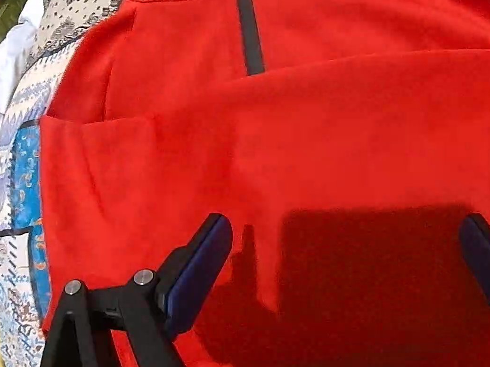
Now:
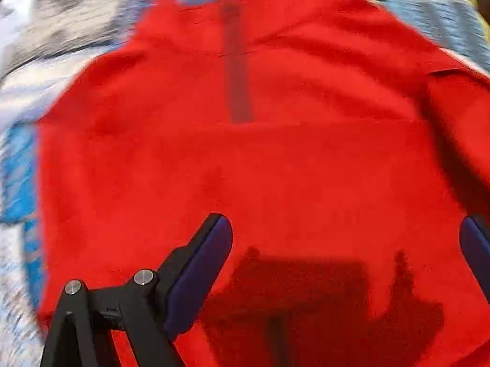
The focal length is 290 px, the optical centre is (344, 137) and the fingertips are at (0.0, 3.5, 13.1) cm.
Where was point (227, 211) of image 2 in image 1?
[241, 191]
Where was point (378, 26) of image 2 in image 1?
out of view
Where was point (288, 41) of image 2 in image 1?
out of view
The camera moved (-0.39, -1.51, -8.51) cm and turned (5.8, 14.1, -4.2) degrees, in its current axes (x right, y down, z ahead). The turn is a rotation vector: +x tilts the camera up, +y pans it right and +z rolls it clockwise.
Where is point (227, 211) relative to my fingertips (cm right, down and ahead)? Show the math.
Same point in image 1: (241, 191)
Lens distortion: large, but it has little effect on this depth
With the camera's turn undone = (241, 191) rotated by (-5.8, -14.1, 4.2) degrees = (141, 220)
Disparity in x = 141 − 227 = -86 px
Pixels from centre = 141 − 344 = -203 px
Depth = (focal length × move right − pixels from centre × move ahead) / disparity = (290 × (-0.39) − (-203) × (-8.51)) / (-86) = (-113.1 − 1727.53) / (-86) = -1840.63 / (-86) = 21.4 cm
Right of the camera ≈ -9.4 cm
Down from the camera ≈ 6.0 cm
Offset = (right, down, depth) − fingertips = (-9.4, 6.0, 21.4) − (0.0, 3.5, 13.1) = (-9.4, 2.5, 8.3) cm
Would the fingertips close on that exact spot? no
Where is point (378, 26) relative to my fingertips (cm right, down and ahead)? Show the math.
Same point in image 1: out of view, so can't triangulate
Depth ≈ 26.4 cm
Right of the camera ≈ 3.2 cm
Down from the camera ≈ -10.7 cm
Offset = (right, down, depth) − fingertips = (3.2, -10.7, 26.4) − (0.0, 3.5, 13.1) = (3.2, -14.2, 13.3) cm
Would the fingertips close on that exact spot? no
